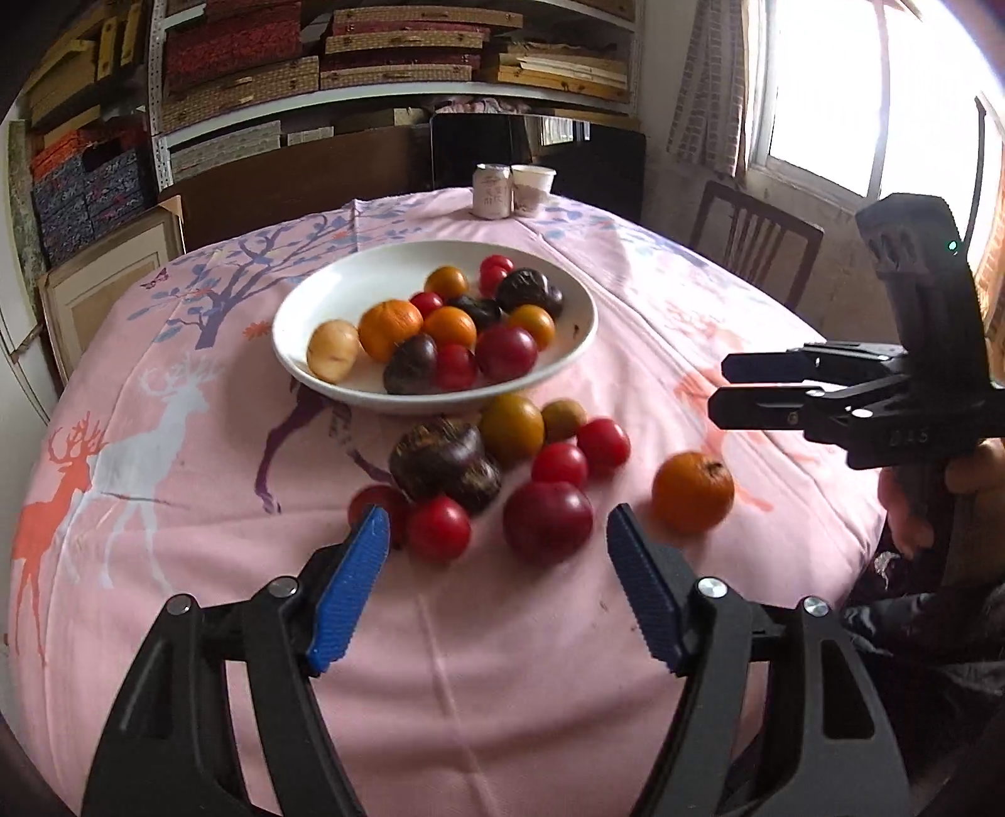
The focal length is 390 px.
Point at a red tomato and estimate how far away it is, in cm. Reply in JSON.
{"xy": [438, 523], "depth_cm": 15.7}
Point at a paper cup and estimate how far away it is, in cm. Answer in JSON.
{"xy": [532, 183], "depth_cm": 54.9}
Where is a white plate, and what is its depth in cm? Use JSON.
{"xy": [364, 279], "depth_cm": 34.8}
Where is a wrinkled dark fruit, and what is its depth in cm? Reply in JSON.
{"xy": [521, 288], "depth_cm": 28.3}
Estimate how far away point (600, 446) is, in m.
0.202
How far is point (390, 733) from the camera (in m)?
0.106
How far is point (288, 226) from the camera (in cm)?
55.4
